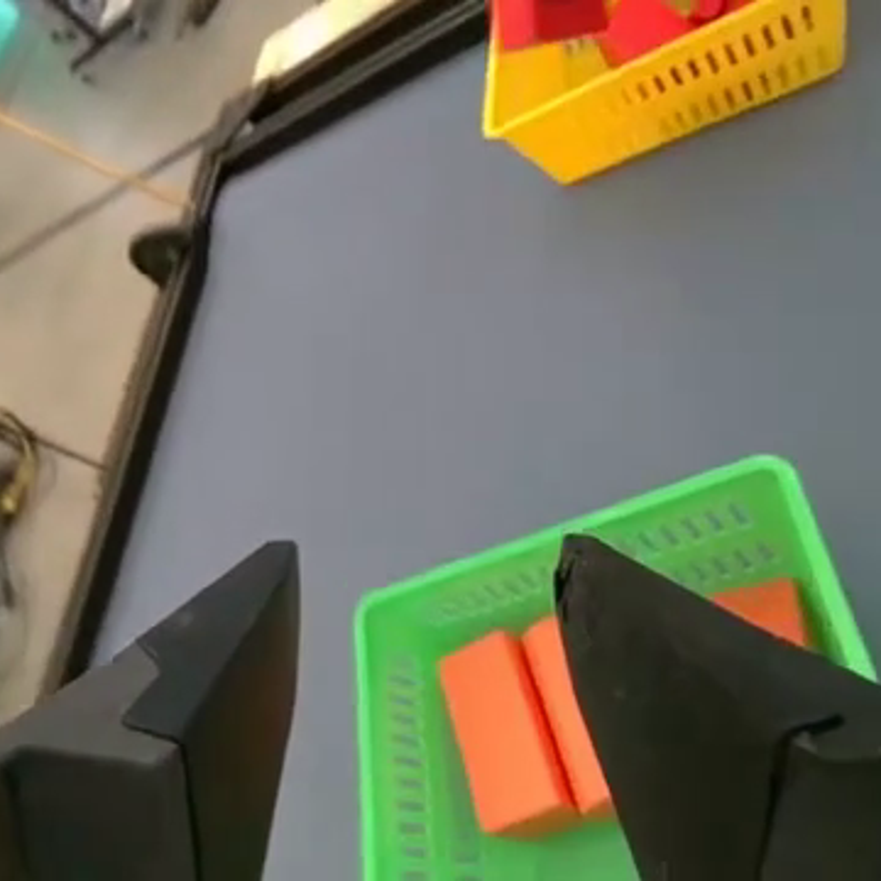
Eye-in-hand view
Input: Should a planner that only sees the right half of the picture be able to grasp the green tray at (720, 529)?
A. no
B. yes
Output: B.
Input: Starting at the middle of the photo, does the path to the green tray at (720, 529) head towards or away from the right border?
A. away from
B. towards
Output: B.
